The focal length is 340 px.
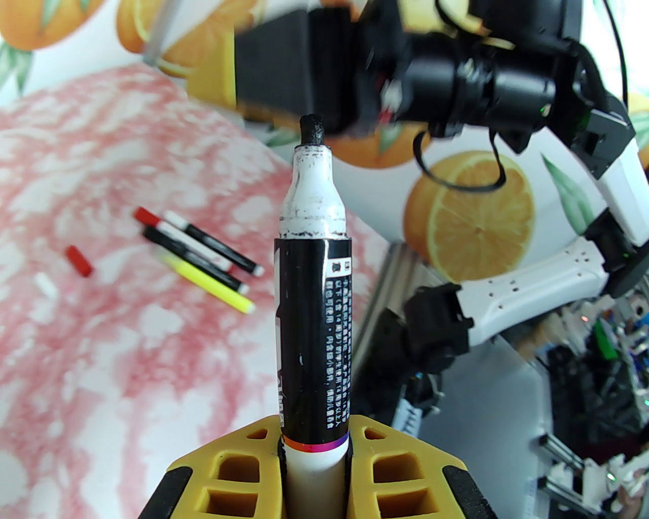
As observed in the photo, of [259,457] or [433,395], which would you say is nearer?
[259,457]

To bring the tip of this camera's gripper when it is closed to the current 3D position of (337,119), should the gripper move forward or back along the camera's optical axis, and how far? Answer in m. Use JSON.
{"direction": "forward", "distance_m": 0.048}

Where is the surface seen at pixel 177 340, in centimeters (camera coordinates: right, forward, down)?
(-14.0, 32.3, 8.1)

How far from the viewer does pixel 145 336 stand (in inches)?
12.03

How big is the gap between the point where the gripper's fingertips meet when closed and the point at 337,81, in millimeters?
131

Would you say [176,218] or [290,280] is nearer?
[290,280]

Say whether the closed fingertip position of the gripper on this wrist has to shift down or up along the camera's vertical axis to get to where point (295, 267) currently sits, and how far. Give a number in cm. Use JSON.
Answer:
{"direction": "up", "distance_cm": 4.5}

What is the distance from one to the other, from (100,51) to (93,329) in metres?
0.591

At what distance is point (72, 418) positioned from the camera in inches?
8.37

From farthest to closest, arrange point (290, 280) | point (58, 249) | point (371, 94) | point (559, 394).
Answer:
point (559, 394), point (58, 249), point (371, 94), point (290, 280)

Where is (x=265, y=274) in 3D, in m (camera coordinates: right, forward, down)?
(-0.063, 0.442, 0.018)

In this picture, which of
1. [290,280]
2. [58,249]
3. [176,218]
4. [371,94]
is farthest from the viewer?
[176,218]

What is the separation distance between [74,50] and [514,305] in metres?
0.823

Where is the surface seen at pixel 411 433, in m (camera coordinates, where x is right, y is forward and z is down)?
(0.129, 0.399, 0.228)

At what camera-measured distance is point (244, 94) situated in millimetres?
131

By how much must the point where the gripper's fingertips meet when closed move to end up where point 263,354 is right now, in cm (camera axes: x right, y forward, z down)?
(-5.2, 27.7, 5.8)

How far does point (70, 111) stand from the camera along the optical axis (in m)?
0.411

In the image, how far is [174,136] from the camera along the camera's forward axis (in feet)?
1.684

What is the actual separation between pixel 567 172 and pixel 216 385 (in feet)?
2.156

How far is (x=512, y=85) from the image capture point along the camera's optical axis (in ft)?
0.456

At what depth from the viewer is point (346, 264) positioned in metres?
0.066

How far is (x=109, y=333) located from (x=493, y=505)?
59.2 centimetres

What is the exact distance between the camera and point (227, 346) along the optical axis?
0.350 m

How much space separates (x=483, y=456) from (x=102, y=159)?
2.433 ft

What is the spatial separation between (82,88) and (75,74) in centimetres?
6.8

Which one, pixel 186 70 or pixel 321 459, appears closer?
pixel 321 459

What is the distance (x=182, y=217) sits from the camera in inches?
16.62
